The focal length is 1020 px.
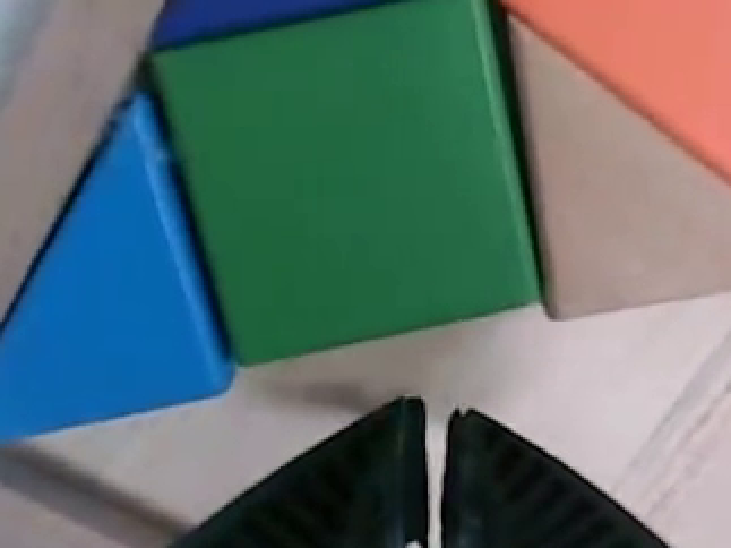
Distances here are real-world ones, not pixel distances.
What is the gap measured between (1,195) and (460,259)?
5.2 centimetres

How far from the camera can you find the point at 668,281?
0.118 metres

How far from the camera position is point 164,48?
11.6cm

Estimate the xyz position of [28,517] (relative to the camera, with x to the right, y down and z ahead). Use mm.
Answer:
(-42, 30, 132)

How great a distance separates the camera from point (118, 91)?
118 millimetres

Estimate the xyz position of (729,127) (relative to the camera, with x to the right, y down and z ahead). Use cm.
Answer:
(4.1, -1.7, 11.3)

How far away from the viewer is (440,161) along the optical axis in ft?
0.378

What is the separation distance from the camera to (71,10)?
11.6 centimetres

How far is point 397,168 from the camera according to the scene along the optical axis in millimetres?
116

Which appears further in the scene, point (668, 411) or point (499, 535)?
point (668, 411)

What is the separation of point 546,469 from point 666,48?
4.9 cm

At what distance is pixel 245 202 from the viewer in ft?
0.386

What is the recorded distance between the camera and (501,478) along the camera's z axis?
112mm

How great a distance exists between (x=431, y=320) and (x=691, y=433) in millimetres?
39

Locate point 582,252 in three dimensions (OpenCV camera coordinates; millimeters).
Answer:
(25, -3, 118)

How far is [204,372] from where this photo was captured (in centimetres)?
12.3

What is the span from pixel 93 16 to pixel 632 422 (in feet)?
0.263

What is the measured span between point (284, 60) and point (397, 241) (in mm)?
23

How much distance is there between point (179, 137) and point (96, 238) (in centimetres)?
1.5
